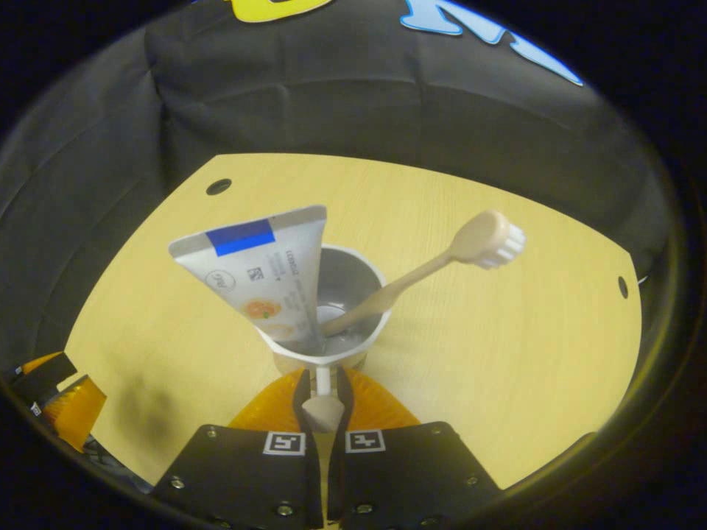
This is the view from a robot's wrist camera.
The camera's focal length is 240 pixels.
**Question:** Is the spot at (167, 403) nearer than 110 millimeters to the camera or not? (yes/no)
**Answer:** No

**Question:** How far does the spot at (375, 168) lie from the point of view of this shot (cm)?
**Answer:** Approximately 50.7 centimeters

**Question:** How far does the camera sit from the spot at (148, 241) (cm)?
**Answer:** Approximately 41.3 centimeters

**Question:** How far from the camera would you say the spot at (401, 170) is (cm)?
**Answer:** Approximately 50.1 centimeters

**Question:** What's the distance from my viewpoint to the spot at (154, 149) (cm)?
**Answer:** Approximately 50.7 centimeters

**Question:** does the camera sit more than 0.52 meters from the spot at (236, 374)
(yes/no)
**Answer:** No

